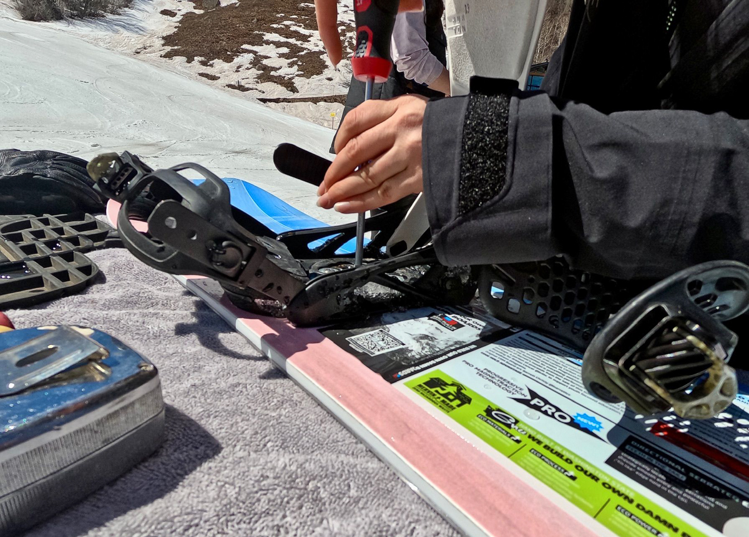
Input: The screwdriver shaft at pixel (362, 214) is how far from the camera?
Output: Roughly 358 mm.
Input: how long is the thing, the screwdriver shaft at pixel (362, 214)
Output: Roughly 130 mm.
